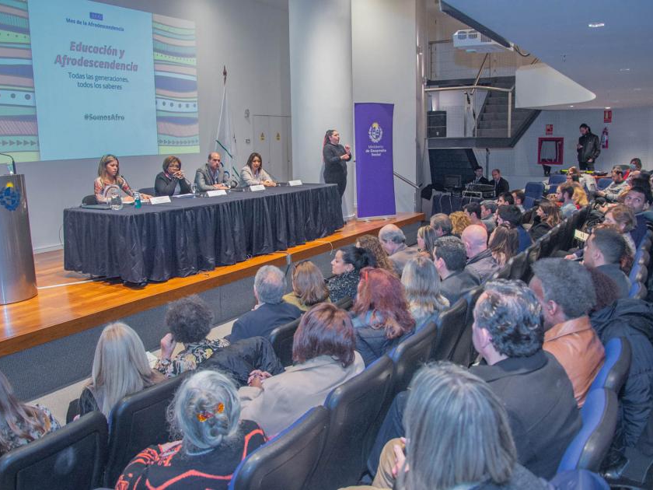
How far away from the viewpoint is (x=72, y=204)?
7477mm

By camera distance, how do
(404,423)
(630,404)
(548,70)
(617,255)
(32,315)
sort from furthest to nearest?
(548,70)
(32,315)
(617,255)
(630,404)
(404,423)

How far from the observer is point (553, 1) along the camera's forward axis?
280 cm

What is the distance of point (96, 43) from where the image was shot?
707cm

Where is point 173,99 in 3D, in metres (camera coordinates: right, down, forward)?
(-2.16, -2.05, 8.31)

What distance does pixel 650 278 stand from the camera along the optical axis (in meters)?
4.58

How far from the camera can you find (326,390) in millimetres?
2118

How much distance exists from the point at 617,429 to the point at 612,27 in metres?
2.43

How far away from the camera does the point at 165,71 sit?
810cm

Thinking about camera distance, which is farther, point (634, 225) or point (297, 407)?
point (634, 225)

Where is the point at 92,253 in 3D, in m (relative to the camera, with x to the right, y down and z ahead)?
(-2.01, 0.07, 5.08)

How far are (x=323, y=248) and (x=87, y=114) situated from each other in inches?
129

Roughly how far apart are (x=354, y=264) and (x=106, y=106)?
4.88 m

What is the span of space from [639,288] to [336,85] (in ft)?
19.3

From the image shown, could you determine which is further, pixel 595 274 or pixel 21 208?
pixel 21 208

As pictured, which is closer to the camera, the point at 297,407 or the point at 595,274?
the point at 297,407

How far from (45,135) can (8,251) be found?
2.90 m

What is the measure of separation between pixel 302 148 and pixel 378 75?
2902 mm

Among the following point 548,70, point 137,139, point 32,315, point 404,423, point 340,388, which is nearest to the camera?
point 404,423

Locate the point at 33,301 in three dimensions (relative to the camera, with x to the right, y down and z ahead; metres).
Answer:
(-2.28, 0.44, 4.59)

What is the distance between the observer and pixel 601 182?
36.9ft

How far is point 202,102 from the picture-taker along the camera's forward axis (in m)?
9.12

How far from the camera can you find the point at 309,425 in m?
1.67
